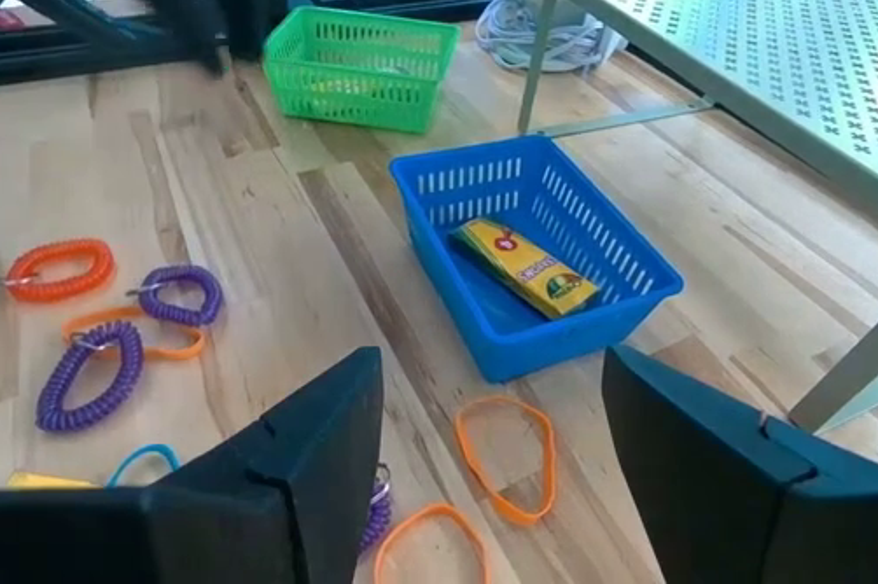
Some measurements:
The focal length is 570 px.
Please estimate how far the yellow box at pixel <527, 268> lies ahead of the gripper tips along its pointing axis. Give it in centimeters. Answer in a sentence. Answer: Only counting the approach direction, the yellow box at pixel <527, 268> is forward of the fingertip plane by 23.0 cm.
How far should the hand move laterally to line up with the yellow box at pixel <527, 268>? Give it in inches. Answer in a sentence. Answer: The off-center distance of the yellow box at pixel <527, 268> from the gripper centerline is 1.4 in right.
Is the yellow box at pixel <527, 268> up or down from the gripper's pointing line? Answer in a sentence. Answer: In gripper coordinates, pointing straight at the yellow box at pixel <527, 268> requires the gripper to move down.
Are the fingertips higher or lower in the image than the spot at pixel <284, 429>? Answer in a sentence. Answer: The fingertips are higher in the image.
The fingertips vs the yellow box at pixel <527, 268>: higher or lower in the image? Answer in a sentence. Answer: In the image, the fingertips appear lower than the yellow box at pixel <527, 268>.
